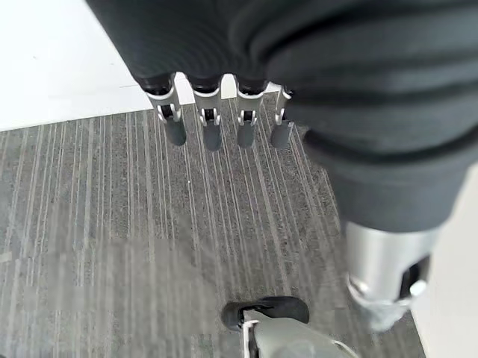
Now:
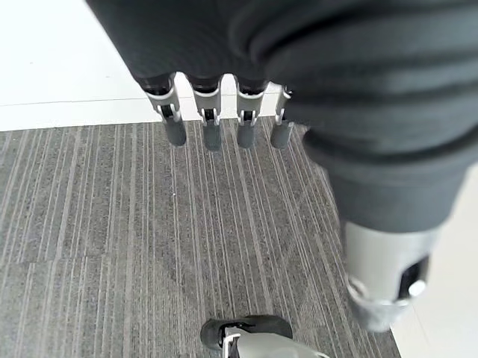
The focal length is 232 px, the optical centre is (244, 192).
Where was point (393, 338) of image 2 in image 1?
[413, 321]
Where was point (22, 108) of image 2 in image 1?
[36, 103]
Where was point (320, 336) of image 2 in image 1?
[338, 318]
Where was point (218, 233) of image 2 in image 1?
[234, 219]
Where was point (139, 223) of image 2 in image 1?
[157, 212]
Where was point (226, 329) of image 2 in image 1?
[245, 312]
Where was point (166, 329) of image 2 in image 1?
[189, 311]
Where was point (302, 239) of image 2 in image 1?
[321, 222]
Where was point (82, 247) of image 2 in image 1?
[106, 236]
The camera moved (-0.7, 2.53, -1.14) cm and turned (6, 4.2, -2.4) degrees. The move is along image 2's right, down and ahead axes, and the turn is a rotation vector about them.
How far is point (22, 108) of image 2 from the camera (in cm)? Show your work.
Same point in image 1: (36, 103)
Lens distortion: small
Without the rotation = (36, 103) rotated by (-6, -4.2, 2.4) degrees = (16, 116)
Shift in y = 116 - 108 = 8 px, too small to triangulate
Estimated depth ≈ 66.1 cm
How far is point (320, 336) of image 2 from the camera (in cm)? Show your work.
Same point in image 1: (338, 318)
Lens distortion: small
Without the rotation = (338, 318) rotated by (-6, -4.2, 2.4) degrees = (318, 351)
Shift in y = 351 - 336 = 15 px
Pixels from centre = 351 - 192 = 159 px
Depth = (focal length · move down - pixels from centre · move ahead) / shift = (232 · 2.53 - 159 · (-1.14)) / 15 = (586.96 - (-181.26)) / 15 = 768.22 / 15 = 51.2 cm
